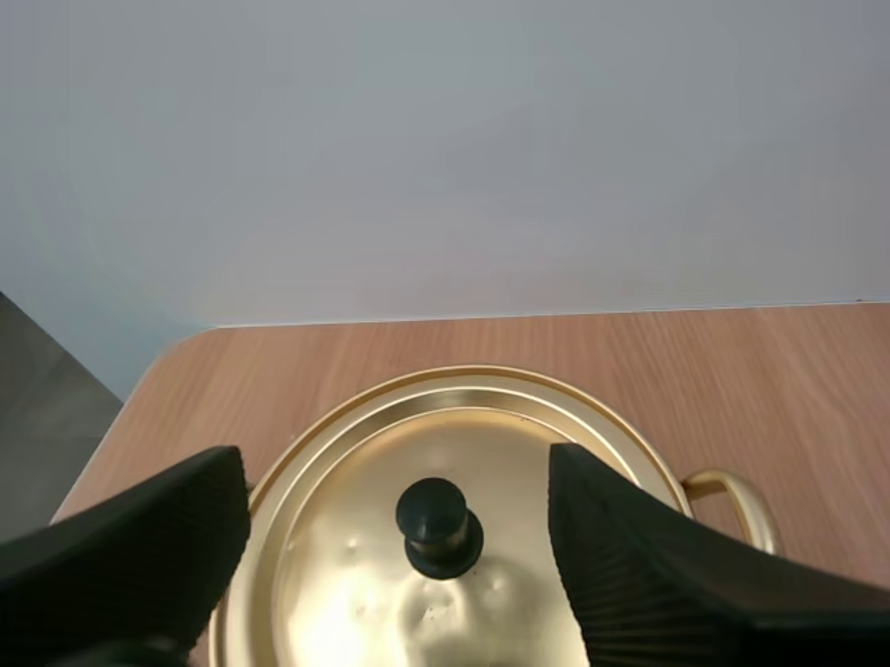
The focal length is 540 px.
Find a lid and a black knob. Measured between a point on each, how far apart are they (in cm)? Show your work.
Lid: at (341, 584), depth ≈ 18.9 cm
Black knob: at (437, 524), depth ≈ 16.9 cm
Gap in the image plane ≈ 4.5 cm
Depth gap = 18.9 - 16.9 = 2.0 cm
Distance = √(gap in the image plane² + depth gap²) = √(4.5² + 2.0²) = 4.9 cm
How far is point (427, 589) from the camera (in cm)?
17.8
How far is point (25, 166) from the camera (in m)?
0.314
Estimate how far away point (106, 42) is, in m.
0.254
